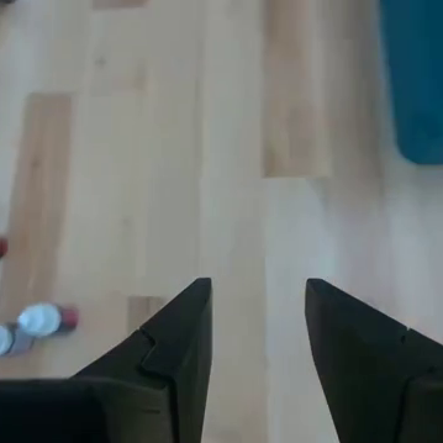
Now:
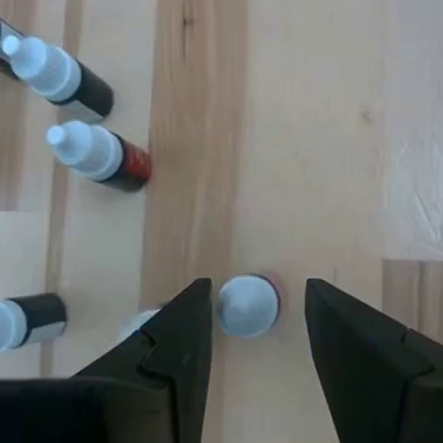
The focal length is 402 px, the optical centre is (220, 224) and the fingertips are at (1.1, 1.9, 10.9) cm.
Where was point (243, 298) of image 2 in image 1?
[40, 317]
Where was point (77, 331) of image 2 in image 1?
out of view
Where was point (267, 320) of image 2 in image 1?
[48, 329]
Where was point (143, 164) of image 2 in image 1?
[1, 245]
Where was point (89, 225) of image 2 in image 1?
out of view
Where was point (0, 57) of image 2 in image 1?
out of view
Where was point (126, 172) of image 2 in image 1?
out of view
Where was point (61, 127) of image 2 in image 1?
out of view
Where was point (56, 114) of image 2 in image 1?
out of view
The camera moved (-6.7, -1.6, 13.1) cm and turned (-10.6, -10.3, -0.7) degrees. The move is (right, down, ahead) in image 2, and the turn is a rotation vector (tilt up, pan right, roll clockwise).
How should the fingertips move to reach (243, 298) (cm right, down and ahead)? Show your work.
In image 1: (40, 317)
Lens distortion: small
With the camera's turn undone = (40, 317) rotated by (10.6, 10.3, 0.7) degrees = (124, 236)
Shift in x = 124 − 243 = -119 px
Pixels from centre = 124 − 220 = -96 px
Depth = (focal length × move right − pixels from centre × move ahead) / shift = (402 × (-6.7) − (-96) × 13.1) / (-119) = (-2693.4 − (-1257.6)) / (-119) = -1435.8 / (-119) = 12.1 cm
Right of the camera = (x − centre x) × depth / focal length = (243 − 220) × 12.1 / 402 = 0.7 cm
Down from the camera = (y − centre y) × depth / focal length = (298 − 224) × 12.1 / 402 = 2.2 cm
Offset = (right, down, depth) − fingertips = (0.7, 2.2, 12.1) − (1.1, 1.9, 10.9) = (-0.4, 0.3, 1.2) cm
Would closing now pinch that exact spot? maybe
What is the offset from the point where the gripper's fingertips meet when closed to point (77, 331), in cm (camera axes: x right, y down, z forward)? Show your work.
In image 1: out of view, so can't triangulate
Depth by eye ≈ 16.5 cm
Right of the camera = (x − centre x) × depth / focal length = (77 − 220) × 16.5 / 402 = -5.9 cm
Down from the camera = (y − centre y) × depth / focal length = (331 − 224) × 16.5 / 402 = 4.4 cm
Offset = (right, down, depth) − fingertips = (-5.9, 4.4, 16.5) − (1.1, 1.9, 10.9) = (-7.0, 2.5, 5.6) cm
Would closing now pinch that exact spot? no
